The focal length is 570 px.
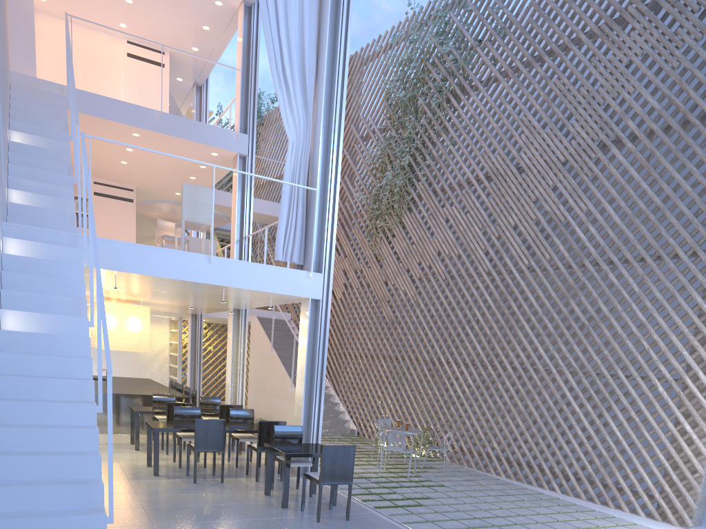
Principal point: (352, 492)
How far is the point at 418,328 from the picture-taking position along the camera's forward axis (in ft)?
18.3

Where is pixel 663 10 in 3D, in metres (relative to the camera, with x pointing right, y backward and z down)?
(2.55, -4.65, -3.95)

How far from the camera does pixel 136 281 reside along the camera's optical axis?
369 cm

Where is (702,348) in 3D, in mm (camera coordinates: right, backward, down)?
(2131, -3455, -875)

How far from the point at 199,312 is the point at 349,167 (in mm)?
2383

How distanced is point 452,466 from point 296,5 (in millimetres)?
3406

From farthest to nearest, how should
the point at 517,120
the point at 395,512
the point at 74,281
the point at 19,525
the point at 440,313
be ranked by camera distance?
1. the point at 440,313
2. the point at 517,120
3. the point at 395,512
4. the point at 74,281
5. the point at 19,525

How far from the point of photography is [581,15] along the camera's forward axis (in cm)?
397

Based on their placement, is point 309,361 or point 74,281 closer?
point 74,281

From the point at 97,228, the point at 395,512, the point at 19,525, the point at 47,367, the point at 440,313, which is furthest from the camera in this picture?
the point at 97,228

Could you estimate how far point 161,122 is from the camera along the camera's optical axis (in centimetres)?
473

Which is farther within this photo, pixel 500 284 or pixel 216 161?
pixel 216 161

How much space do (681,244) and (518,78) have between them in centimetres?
205

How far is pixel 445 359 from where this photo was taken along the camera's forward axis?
5.37 metres

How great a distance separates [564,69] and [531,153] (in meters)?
0.57

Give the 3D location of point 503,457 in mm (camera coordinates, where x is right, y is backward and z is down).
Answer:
(1271, -4786, -293)

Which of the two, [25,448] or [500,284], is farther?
[500,284]

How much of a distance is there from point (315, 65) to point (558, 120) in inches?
75.1

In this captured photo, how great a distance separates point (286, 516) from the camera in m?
3.05

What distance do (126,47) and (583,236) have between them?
489cm

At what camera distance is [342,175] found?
6.61 meters

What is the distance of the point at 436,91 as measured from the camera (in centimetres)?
519

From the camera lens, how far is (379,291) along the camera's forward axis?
605 cm
